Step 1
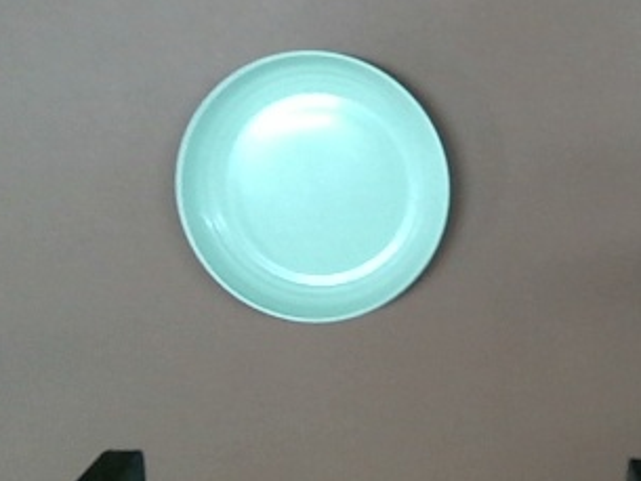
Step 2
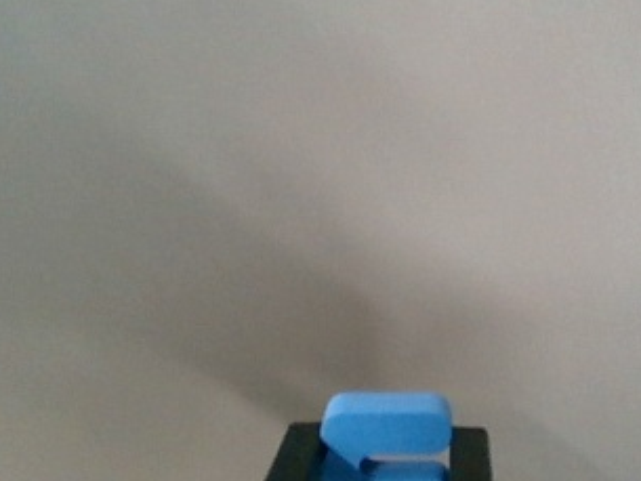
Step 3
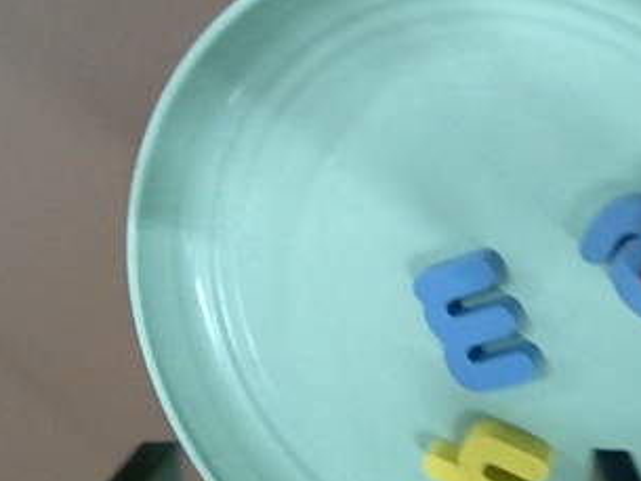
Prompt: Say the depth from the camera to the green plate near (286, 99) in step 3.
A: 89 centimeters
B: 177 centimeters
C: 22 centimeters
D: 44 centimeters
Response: C: 22 centimeters

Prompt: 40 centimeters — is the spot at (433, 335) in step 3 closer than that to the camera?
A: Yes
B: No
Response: A: Yes

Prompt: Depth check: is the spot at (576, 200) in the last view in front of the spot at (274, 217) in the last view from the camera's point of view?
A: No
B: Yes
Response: B: Yes

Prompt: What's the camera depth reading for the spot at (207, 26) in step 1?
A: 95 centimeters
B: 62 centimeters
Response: B: 62 centimeters

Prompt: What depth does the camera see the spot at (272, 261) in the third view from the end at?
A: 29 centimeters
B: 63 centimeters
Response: B: 63 centimeters

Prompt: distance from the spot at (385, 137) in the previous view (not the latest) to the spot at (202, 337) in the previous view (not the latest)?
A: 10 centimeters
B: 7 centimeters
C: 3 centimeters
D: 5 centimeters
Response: B: 7 centimeters

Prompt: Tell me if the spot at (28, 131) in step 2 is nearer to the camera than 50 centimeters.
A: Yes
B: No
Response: A: Yes

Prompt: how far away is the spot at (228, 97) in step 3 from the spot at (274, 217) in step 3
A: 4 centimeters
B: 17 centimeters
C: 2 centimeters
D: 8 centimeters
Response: A: 4 centimeters

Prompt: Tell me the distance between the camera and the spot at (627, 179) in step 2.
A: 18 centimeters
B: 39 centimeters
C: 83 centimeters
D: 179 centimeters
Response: A: 18 centimeters

